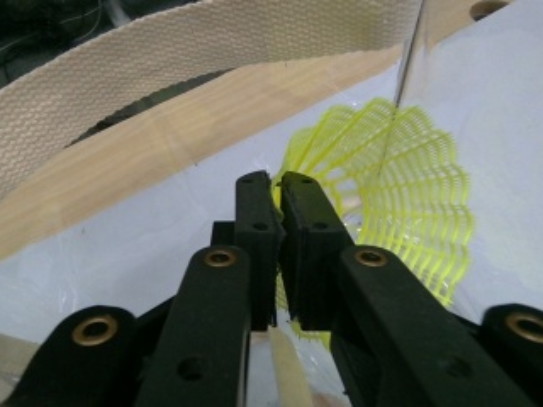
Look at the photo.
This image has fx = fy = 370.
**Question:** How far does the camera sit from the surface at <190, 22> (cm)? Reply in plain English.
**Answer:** It's about 11.6 centimetres away.

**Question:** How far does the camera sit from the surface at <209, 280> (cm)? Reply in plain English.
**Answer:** It's about 6.8 centimetres away.

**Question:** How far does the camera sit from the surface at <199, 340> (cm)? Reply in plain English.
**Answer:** It's about 5.4 centimetres away.

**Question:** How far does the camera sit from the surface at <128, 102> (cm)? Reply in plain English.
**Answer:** It's about 12.8 centimetres away.

